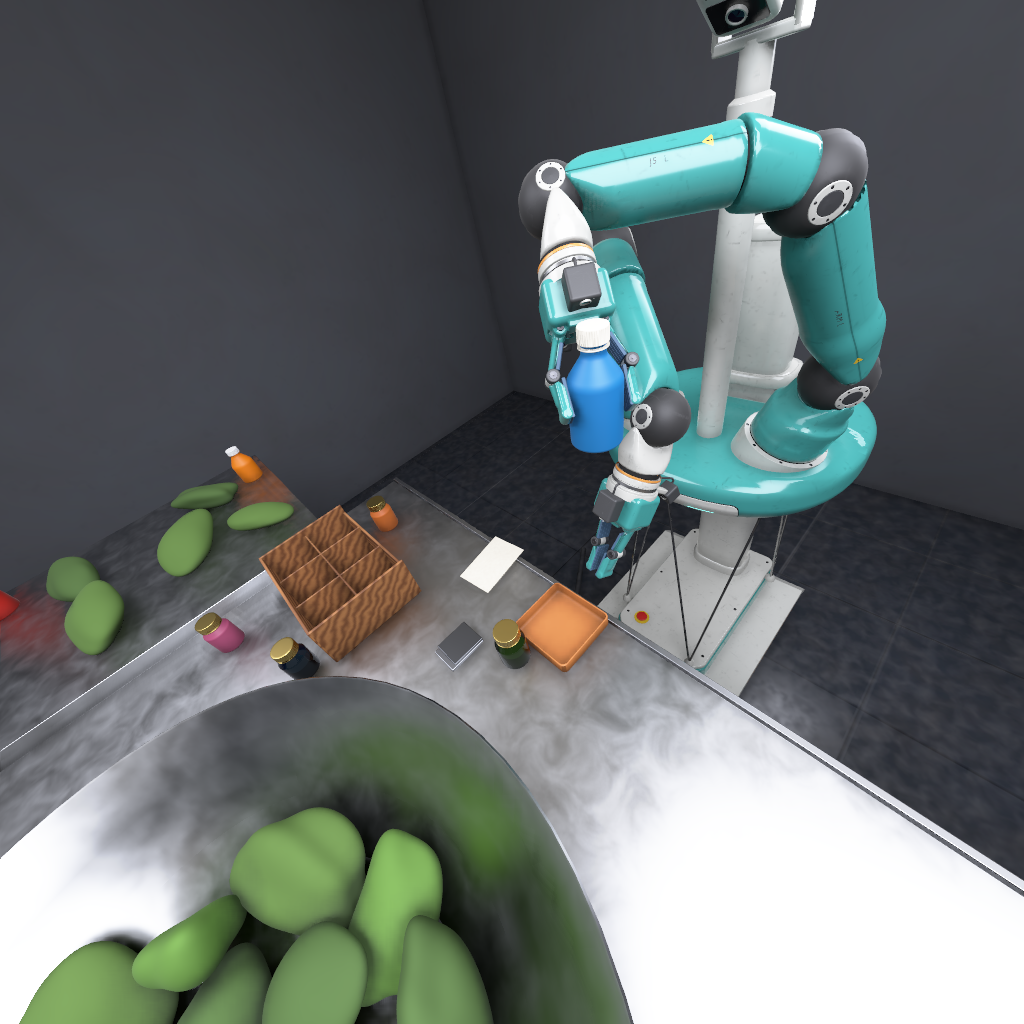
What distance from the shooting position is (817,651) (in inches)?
53.04

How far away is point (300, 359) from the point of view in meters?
2.114

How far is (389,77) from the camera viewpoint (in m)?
1.921

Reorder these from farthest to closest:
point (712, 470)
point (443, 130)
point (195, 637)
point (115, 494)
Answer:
point (443, 130) → point (115, 494) → point (195, 637) → point (712, 470)

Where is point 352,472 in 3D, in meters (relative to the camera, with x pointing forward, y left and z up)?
(2.551, 1.010, 0.250)

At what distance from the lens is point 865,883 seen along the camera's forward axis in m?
0.456

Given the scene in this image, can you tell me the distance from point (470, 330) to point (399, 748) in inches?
106.15

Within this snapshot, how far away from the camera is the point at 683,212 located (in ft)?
1.434

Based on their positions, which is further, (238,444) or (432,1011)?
(238,444)

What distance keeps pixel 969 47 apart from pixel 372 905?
7.051 feet

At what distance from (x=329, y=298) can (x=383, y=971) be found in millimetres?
2452

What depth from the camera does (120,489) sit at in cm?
181.8

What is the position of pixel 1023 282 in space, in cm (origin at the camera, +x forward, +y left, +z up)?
(116.2, -147.5, 66.2)

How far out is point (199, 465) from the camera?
6.519ft

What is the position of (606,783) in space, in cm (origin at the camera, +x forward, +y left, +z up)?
(57.6, -13.5, -38.8)

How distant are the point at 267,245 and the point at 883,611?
2.907 m

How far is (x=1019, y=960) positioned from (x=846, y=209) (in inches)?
30.72

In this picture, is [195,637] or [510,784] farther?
[195,637]

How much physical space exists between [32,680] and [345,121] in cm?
241.7

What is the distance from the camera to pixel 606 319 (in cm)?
42.2

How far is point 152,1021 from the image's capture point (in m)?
0.463

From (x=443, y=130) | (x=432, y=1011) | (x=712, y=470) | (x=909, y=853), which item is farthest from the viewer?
(x=443, y=130)

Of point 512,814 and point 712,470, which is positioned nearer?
point 512,814
